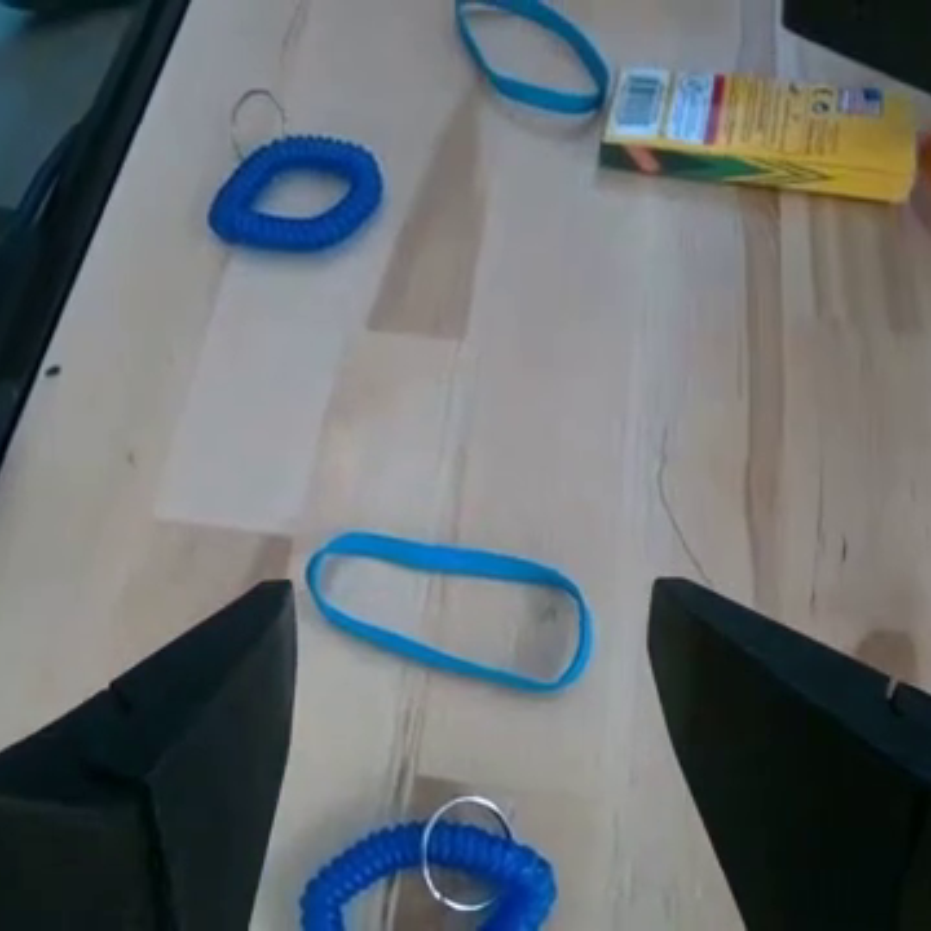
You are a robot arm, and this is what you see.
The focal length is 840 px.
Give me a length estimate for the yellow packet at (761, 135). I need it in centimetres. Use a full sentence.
Measured along its longest side, the yellow packet at (761, 135) is about 9.4 cm.

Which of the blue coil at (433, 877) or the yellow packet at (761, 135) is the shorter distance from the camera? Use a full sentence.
The nearer to the camera, of the blue coil at (433, 877) and the yellow packet at (761, 135), is the blue coil.

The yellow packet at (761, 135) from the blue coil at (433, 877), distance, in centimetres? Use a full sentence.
Measured in 3D, the distance from the yellow packet at (761, 135) to the blue coil at (433, 877) is 23.8 cm.

